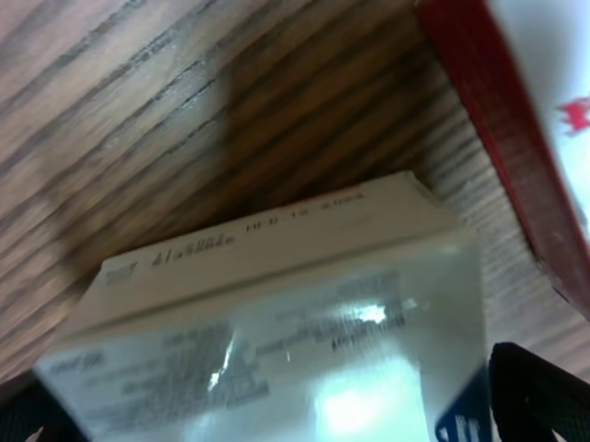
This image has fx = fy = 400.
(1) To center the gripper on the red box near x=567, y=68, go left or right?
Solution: From what I can see, right.
